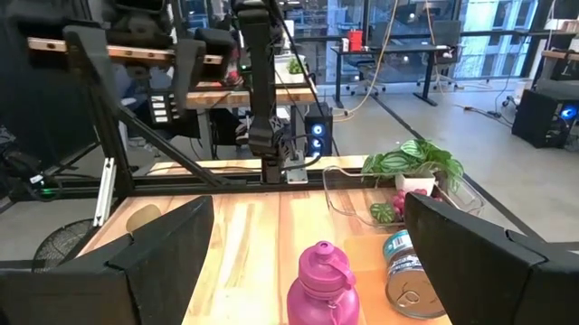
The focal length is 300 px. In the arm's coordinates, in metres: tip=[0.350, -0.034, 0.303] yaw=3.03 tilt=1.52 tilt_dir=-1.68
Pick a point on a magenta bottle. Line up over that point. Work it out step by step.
Magenta bottle: at (322, 294)
Spot straight below the gripper: below the image
Error right in the image ≈ 0.011 m
Error up in the image ≈ 0.095 m
Image right, in the arm's axes = (cos(yaw), sin(yaw)) = (cos(3.03), sin(3.03)) = (-0.994, 0.111)
Image up, in the arm's axes = (-sin(yaw), cos(yaw)) = (-0.111, -0.994)
Move = error right * image right + error up * image up = 0.011 * (-0.994, 0.111) + 0.095 * (-0.111, -0.994) = (-0.021, -0.093) m
Goal = tip + move = (0.350, -0.034) + (-0.021, -0.093) = (0.329, -0.127) m
Length of the move = sqrt((-0.021)^2 + (-0.093)^2) = 0.095 m
Lined up before the move (within 0.02 m)? 0.095 >= 0.02, so no
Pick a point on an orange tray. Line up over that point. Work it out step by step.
Orange tray: at (363, 246)
Spot straight below the gripper: below the image
Error right in the image ≈ 0.094 m
Error up in the image ≈ 0.282 m
Image right, in the arm's axes = (cos(yaw), sin(yaw)) = (cos(3.03), sin(3.03)) = (-0.994, 0.111)
Image up, in the arm's axes = (-sin(yaw), cos(yaw)) = (-0.111, -0.994)
Move = error right * image right + error up * image up = 0.094 * (-0.994, 0.111) + 0.282 * (-0.111, -0.994) = (-0.125, -0.270) m
Goal = tip + move = (0.350, -0.034) + (-0.125, -0.270) = (0.225, -0.304) m
Length of the move = sqrt((-0.125)^2 + (-0.270)^2) = 0.298 m
Lined up before the move (within 0.02 m)? 0.298 >= 0.02, so no
